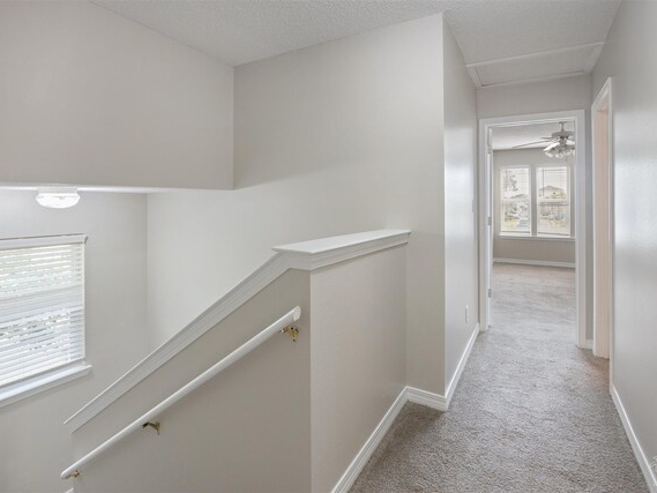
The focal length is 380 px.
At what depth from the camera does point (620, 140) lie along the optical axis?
222cm

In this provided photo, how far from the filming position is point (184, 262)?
12.8ft

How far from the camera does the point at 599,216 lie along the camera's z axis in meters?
3.17

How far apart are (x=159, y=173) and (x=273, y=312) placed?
1960 millimetres

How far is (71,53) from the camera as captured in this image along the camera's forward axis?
7.87 feet

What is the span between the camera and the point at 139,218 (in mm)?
4199

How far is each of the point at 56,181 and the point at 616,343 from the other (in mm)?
3696

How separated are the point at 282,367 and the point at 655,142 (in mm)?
1902

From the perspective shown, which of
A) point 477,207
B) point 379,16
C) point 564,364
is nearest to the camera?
point 379,16

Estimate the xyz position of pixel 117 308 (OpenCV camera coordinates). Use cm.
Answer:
(-220, 65, 406)

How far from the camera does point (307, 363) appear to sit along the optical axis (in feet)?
4.83

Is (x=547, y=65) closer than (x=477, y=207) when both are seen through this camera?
Yes

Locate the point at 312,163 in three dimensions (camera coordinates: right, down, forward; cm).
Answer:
(-12, -65, 297)

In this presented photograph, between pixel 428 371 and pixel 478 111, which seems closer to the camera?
pixel 428 371

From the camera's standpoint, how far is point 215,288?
368cm

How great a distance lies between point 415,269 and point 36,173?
94.3 inches

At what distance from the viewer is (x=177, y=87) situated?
119 inches

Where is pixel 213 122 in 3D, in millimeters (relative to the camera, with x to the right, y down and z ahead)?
(-991, -1065, 3304)

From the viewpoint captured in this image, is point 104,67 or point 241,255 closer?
point 104,67

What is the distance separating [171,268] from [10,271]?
127 centimetres

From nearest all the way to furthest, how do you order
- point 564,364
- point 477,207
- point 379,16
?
point 379,16
point 564,364
point 477,207

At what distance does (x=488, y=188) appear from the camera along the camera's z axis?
4019mm

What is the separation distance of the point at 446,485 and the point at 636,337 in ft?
4.12
